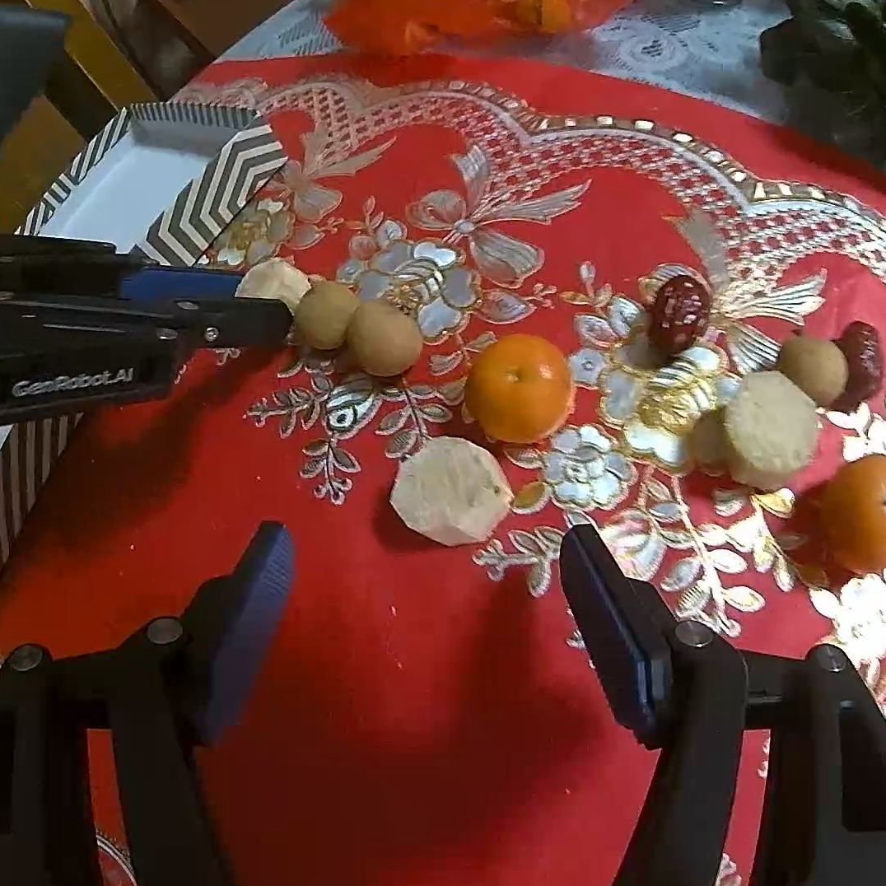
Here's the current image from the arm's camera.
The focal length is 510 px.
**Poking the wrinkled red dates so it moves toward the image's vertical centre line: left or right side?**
Right.

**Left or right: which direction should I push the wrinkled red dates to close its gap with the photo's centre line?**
Left.

